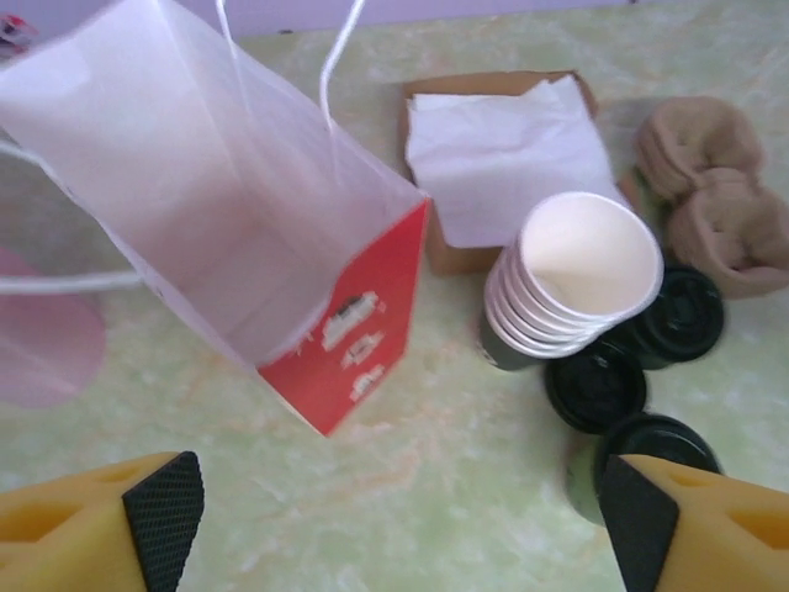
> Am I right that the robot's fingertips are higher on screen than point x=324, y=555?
yes
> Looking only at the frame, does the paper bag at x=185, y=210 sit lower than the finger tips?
no
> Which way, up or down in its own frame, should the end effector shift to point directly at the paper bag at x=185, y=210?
down
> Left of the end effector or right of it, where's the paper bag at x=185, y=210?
left
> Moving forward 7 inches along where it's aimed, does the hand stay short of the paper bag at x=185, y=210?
yes
